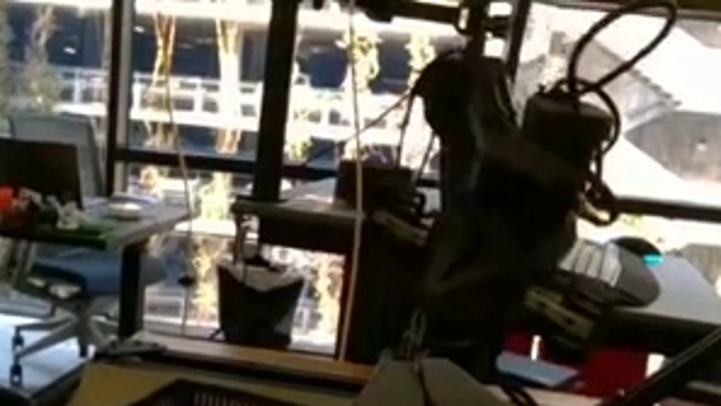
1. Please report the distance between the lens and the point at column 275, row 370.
83.0 cm
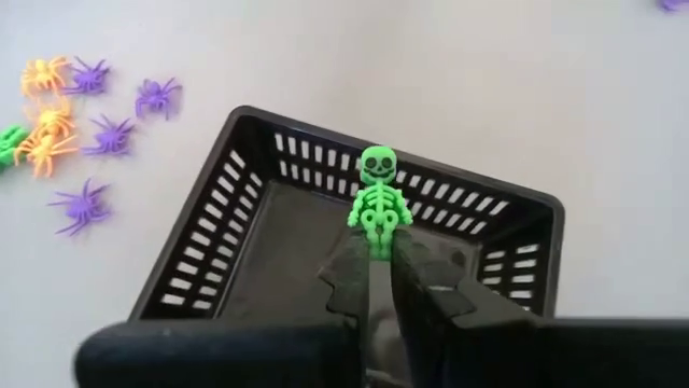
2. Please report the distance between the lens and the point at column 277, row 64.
23.5 cm
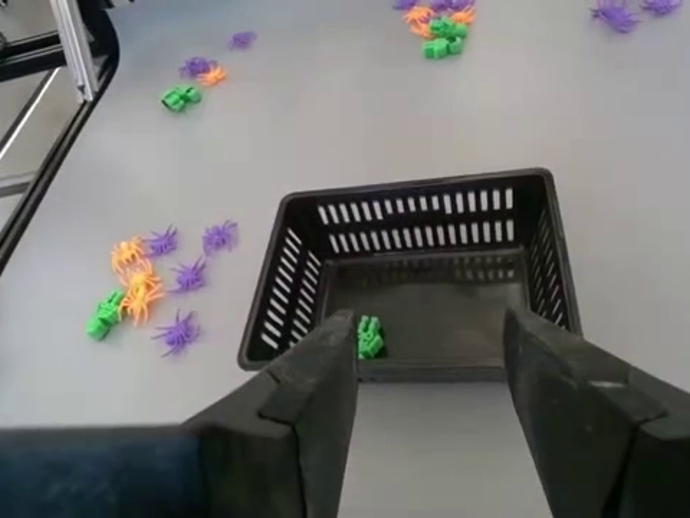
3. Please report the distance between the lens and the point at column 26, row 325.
36.0 cm
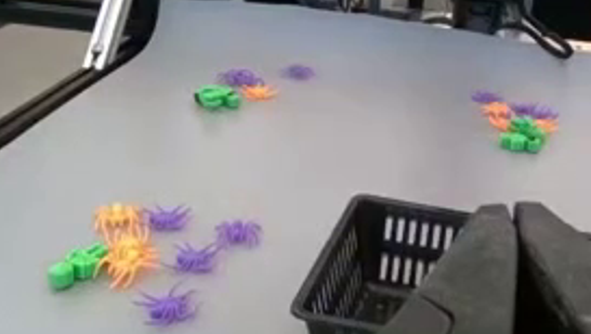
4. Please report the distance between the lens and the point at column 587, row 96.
68.4 cm
